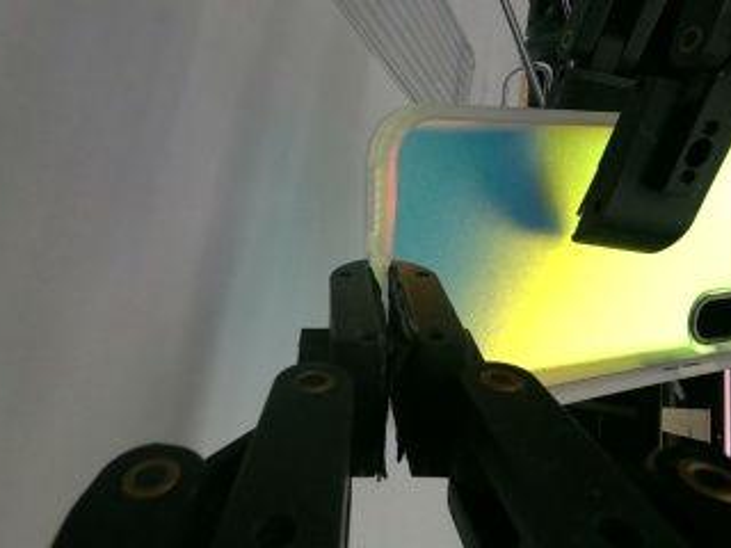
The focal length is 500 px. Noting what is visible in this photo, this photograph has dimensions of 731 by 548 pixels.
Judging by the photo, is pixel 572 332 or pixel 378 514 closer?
pixel 572 332

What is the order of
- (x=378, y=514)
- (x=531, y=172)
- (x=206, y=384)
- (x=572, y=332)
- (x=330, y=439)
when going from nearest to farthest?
1. (x=330, y=439)
2. (x=531, y=172)
3. (x=572, y=332)
4. (x=206, y=384)
5. (x=378, y=514)

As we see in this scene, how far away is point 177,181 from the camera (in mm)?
160

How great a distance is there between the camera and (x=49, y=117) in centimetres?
12.6

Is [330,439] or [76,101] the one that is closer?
[330,439]

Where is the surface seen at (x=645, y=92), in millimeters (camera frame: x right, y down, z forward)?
(69, -45, 125)

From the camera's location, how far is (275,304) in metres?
0.20

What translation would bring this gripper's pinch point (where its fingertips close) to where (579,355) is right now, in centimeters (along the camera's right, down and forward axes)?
(5.2, 1.4, 1.7)

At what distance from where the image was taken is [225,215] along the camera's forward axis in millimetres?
178

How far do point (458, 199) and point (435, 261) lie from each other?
0.01m

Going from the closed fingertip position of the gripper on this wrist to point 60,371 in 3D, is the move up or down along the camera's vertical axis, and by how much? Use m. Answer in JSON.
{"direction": "down", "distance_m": 0.020}

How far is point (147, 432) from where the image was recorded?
0.498ft

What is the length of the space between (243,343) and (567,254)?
11.9 cm

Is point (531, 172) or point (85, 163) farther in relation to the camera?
point (85, 163)

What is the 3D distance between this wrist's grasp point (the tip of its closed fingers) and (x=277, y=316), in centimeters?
9.8

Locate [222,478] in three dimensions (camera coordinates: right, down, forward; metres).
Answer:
(-0.017, 0.024, 0.057)

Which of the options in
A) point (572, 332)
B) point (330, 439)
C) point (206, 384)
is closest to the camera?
point (330, 439)

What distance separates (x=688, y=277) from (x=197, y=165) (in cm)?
15.5

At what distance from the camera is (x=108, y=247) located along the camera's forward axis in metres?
0.14

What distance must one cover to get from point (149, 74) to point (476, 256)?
0.12 meters

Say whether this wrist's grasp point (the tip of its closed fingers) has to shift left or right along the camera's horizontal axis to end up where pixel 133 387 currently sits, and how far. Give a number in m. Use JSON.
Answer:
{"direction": "left", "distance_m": 0.073}

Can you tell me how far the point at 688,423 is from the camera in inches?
47.03

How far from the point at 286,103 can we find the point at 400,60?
4.34 inches

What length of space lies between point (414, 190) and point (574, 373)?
69 mm

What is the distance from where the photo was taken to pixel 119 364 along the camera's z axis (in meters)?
0.14

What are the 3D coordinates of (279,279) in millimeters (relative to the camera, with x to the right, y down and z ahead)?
(-36, 2, 204)

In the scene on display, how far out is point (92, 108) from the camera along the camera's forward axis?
0.446ft
